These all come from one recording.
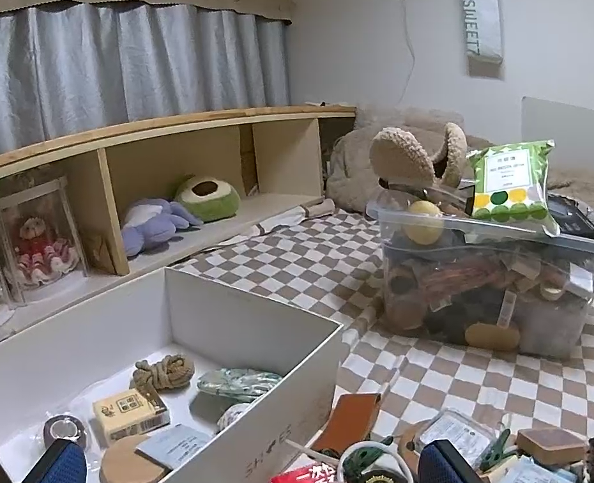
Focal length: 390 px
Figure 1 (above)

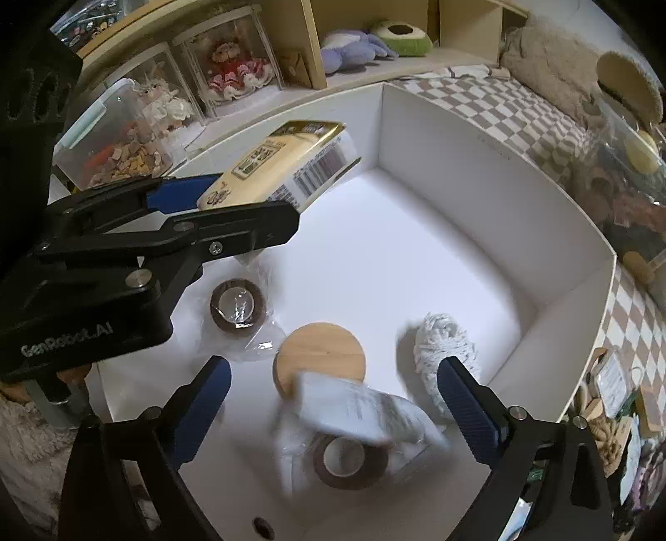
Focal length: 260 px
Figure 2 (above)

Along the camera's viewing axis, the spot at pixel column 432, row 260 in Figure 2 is 0.234 m out.
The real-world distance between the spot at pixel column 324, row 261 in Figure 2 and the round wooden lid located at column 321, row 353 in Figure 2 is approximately 0.092 m.
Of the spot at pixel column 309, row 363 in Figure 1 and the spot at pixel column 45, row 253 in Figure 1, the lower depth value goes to the spot at pixel column 309, row 363 in Figure 1.
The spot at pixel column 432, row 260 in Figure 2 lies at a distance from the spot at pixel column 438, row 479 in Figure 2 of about 0.188 m.
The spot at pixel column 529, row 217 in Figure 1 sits 0.436 m from the camera.
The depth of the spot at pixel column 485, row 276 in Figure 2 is 0.223 m.
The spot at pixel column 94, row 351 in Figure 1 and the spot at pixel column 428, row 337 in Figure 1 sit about 0.478 m from each other.
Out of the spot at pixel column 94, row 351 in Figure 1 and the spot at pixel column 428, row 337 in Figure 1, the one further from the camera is the spot at pixel column 428, row 337 in Figure 1.
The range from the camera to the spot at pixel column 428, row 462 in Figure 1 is 0.097 m.
